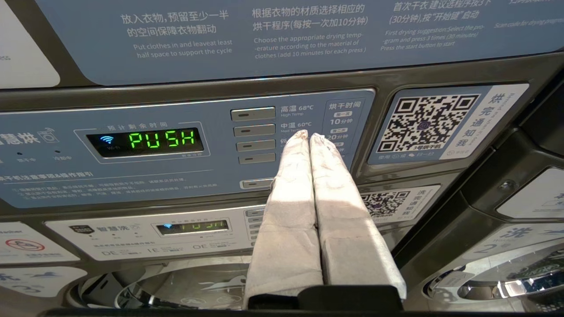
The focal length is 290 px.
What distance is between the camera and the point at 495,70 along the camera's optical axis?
0.623ft

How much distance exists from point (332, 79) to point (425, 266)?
0.573m

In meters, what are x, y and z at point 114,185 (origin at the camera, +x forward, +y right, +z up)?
(0.227, -0.132, -0.018)

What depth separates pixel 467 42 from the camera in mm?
169

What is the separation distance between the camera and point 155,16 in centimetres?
13.1

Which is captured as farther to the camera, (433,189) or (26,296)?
(26,296)

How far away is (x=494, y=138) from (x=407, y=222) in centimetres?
16.4

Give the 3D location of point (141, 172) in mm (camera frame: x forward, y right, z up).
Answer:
(218, -107, -8)

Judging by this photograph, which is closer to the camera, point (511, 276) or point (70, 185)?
point (70, 185)

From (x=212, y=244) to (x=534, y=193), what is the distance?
0.396 m

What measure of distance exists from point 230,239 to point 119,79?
8.96 inches

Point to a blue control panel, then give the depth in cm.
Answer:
[57,176], 21.0 cm

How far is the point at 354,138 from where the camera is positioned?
8.69 inches

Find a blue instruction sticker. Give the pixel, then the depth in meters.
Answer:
[184,39], 0.141 meters

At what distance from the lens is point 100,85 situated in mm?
154

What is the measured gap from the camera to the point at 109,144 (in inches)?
7.46

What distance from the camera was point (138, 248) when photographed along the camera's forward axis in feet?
1.087

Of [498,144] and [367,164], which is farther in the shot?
[498,144]

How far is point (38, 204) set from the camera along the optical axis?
9.42 inches
